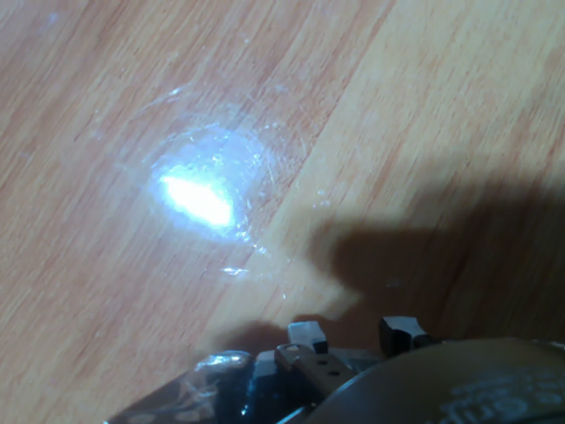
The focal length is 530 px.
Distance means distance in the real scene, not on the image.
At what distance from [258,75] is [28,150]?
4.24 inches

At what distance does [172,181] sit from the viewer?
0.776 ft

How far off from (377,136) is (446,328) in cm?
9.0

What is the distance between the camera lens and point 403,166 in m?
0.239

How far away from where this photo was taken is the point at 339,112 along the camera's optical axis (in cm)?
23.8

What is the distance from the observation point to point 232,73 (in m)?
0.237

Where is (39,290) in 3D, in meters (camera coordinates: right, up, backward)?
(-0.109, -0.035, -0.235)

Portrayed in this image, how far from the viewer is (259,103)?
237 mm

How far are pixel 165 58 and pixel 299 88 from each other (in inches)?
2.42

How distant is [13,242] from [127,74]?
0.297ft

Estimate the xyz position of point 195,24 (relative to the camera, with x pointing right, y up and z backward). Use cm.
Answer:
(-3.9, 8.4, -23.7)

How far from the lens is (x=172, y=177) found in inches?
9.31

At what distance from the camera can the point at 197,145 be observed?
0.237 metres

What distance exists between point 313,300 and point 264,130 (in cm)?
7.9

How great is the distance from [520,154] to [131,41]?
17.9 centimetres

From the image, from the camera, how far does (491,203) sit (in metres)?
0.240

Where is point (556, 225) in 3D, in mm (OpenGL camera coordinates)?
(120, -6, -241)

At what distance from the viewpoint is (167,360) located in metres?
0.237
